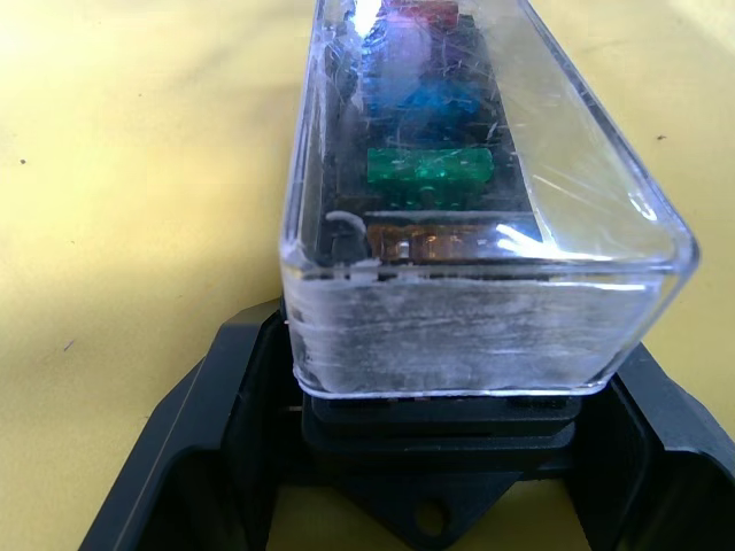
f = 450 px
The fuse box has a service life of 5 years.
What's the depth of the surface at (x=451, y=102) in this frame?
84 millimetres
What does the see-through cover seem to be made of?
It seems to be made of clear, scratched plastic.
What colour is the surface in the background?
The background surface is yellow.
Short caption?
Fuse box with a clear cover
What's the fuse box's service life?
5 years
